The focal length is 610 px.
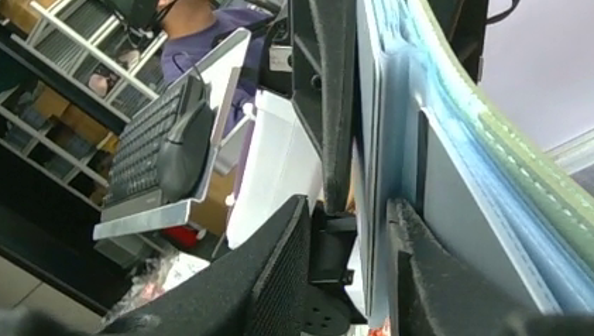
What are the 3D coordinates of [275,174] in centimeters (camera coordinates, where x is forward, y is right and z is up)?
(41.0, -1.3, -0.4)

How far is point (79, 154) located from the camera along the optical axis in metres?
4.59

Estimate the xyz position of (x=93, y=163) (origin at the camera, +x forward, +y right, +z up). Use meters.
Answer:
(4.723, -1.482, 0.045)

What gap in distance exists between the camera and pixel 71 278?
4.11 meters

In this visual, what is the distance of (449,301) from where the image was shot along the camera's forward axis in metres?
0.08

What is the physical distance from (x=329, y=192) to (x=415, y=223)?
0.04 m

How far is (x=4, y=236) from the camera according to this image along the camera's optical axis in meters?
3.95

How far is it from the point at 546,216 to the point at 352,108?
68mm

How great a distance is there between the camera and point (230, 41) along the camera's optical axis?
0.62 m

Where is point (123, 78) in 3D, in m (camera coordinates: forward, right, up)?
(4.300, -1.168, 0.620)

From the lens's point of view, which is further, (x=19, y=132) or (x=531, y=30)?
(x=19, y=132)

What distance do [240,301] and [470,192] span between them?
0.04 metres

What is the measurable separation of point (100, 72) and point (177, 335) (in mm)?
4532

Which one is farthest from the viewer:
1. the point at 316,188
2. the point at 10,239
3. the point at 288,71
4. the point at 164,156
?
the point at 10,239

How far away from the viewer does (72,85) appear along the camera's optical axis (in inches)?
171.39

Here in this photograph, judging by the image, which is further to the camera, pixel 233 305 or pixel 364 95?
pixel 364 95

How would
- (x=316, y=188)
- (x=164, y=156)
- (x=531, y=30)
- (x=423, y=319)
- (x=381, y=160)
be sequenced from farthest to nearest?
(x=531, y=30) > (x=164, y=156) > (x=316, y=188) > (x=381, y=160) > (x=423, y=319)

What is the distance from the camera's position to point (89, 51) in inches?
165.45

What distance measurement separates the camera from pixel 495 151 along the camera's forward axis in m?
0.10

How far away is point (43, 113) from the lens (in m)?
4.49

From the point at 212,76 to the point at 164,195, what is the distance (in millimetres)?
141

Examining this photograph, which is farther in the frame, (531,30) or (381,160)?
(531,30)

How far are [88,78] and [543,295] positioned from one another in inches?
179.57
